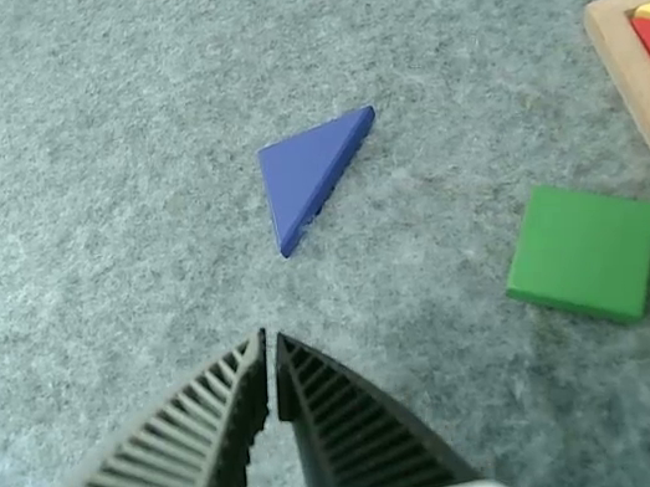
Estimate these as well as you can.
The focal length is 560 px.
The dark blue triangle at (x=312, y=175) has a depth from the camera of 20.2 centimeters.
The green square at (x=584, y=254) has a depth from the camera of 15.8 centimeters.
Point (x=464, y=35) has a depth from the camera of 21.6 centimeters.
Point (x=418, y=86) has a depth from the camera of 21.2 centimeters.
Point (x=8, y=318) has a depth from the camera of 21.9 centimeters.
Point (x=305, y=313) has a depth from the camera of 18.4 centimeters.
